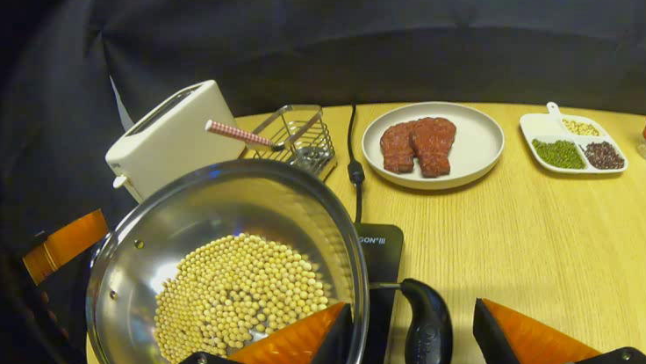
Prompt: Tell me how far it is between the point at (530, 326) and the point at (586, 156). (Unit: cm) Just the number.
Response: 35.2

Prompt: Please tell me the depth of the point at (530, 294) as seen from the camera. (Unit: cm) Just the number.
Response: 18.8

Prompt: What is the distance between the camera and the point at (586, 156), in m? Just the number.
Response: 0.265

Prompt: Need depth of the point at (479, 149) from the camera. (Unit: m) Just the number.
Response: 0.355

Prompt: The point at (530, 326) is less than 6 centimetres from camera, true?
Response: Nope

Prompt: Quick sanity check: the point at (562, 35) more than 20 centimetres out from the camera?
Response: Yep

